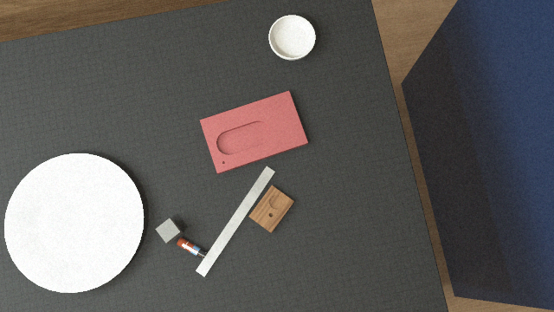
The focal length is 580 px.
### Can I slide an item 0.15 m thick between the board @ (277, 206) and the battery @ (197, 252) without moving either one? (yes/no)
no

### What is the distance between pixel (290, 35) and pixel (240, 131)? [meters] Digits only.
0.20

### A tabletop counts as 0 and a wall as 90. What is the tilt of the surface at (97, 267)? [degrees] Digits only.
19

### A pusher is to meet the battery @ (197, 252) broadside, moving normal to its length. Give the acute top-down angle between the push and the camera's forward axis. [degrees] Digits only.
29

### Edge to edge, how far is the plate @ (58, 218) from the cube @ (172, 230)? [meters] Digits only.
0.02

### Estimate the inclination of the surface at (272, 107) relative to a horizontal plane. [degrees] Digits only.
0

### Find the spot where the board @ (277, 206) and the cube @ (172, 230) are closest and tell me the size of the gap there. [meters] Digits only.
0.11

